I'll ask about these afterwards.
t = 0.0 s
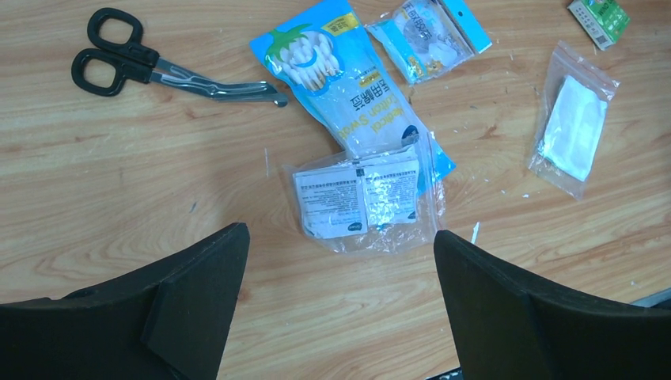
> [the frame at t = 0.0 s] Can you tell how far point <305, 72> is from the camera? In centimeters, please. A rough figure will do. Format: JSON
{"answer_cm": 26}
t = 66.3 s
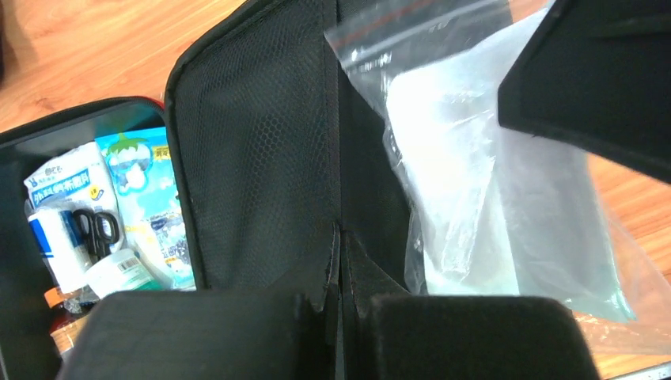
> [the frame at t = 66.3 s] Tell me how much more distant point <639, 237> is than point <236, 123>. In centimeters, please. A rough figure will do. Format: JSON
{"answer_cm": 8}
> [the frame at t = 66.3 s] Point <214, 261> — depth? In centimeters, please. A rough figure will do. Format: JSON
{"answer_cm": 23}
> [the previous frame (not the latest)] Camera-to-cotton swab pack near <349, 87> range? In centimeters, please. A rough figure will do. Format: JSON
{"answer_cm": 26}
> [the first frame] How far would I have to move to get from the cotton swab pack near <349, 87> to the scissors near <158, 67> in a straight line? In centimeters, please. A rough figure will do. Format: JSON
{"answer_cm": 14}
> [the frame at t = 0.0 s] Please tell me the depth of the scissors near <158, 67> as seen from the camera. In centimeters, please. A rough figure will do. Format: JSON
{"answer_cm": 25}
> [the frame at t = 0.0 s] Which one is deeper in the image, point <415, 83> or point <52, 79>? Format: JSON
{"answer": "point <415, 83>"}
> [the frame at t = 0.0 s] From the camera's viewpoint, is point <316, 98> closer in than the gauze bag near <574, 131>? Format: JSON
{"answer": true}
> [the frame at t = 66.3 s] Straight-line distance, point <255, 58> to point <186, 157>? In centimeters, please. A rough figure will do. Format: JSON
{"answer_cm": 9}
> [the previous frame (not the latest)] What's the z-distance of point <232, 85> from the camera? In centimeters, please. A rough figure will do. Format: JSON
{"answer_cm": 26}
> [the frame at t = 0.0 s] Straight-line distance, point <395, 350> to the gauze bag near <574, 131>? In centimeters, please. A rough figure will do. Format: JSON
{"answer_cm": 27}
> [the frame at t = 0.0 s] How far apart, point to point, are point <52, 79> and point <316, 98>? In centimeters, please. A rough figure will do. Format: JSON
{"answer_cm": 18}
